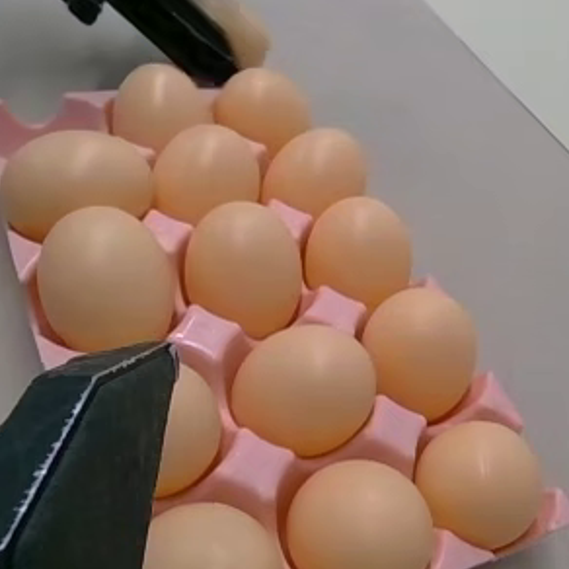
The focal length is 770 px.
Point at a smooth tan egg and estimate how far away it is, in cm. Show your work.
Position in the image: (303, 388)
Endpoints: (247, 357), (367, 417)
Apparent span = √((367 − 247)² + (417 − 357)²) = 134 px
True span ≈ 4.0 cm
Distance = focal length × true span ÷ apparent span = 770 × 4.0 ÷ 134 = 23.0 cm
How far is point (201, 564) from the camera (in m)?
0.183
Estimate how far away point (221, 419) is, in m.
0.220
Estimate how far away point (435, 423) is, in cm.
25.7
